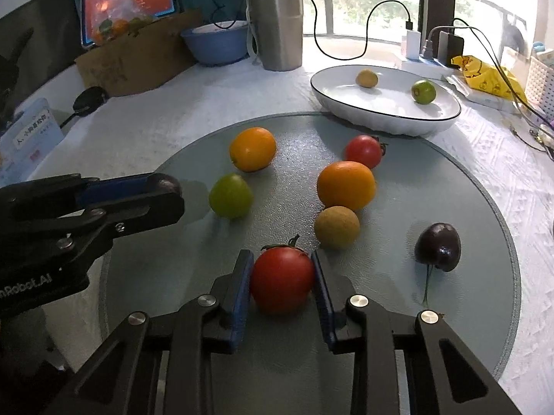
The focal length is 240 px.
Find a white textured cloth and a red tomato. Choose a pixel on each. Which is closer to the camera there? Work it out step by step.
White textured cloth: pixel (133, 132), depth ~ 27.3 cm
Red tomato: pixel (364, 150), depth ~ 16.1 cm
Comparison: 16.1 < 27.3
Closer: red tomato
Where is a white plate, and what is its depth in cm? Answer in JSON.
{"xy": [405, 118], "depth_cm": 17.0}
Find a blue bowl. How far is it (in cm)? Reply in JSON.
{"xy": [212, 45], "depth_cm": 37.8}
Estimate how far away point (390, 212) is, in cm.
14.8
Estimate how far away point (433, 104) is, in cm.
23.8
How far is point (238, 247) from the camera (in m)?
0.143
